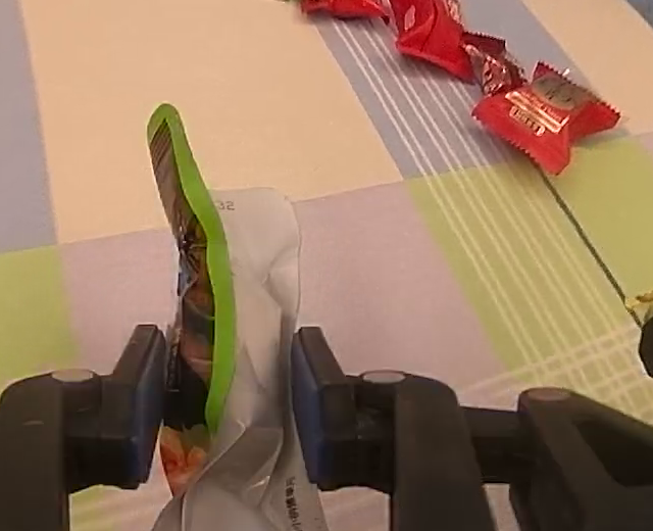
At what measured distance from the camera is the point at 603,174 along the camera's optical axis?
0.367 meters

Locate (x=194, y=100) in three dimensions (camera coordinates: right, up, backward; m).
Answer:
(-0.059, 0.074, -0.334)

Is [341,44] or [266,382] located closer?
[266,382]

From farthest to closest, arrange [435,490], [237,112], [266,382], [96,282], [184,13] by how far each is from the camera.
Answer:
[184,13]
[237,112]
[96,282]
[266,382]
[435,490]

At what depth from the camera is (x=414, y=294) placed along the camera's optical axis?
29.5 centimetres

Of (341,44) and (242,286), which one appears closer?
(242,286)

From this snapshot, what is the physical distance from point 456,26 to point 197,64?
0.453 ft

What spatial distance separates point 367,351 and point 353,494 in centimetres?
6.0

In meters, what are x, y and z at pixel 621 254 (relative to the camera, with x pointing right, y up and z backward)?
(0.136, 0.002, -0.334)

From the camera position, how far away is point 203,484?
0.441 ft

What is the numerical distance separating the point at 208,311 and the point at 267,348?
0.050 feet

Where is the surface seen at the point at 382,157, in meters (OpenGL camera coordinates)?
(0.025, 0.048, -0.337)

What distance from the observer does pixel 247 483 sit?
13.6cm

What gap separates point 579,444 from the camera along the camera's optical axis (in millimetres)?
88

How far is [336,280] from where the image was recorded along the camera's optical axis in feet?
0.955

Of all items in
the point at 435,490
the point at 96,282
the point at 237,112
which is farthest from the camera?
the point at 237,112

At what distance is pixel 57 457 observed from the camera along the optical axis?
80 mm

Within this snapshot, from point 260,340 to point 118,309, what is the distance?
13.3cm

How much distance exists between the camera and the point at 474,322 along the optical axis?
293 mm

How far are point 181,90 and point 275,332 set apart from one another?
21.9cm

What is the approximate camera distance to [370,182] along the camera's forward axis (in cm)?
32.7

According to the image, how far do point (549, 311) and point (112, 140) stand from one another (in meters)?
0.195
